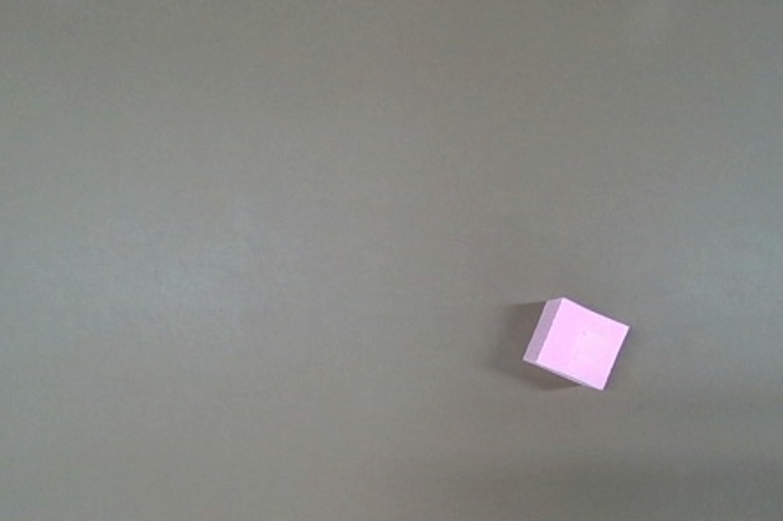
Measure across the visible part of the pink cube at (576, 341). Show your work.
Real size ≈ 6.0 cm
Edge pixels: (562, 375), (589, 310)
Apparent size = sqrt((589 - 562)^2 + (375 - 310)^2) = 70 px
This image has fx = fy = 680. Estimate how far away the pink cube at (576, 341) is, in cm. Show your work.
Depth = focal length * real size / apparent size = 680 * 6.0 / 70 = 58.3 cm
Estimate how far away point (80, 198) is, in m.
0.639
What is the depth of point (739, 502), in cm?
64.8
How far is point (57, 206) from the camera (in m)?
0.639
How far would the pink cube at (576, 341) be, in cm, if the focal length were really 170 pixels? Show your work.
Depth = focal length * real size / apparent size = 170 * 6.0 / 70 = 14.6 cm
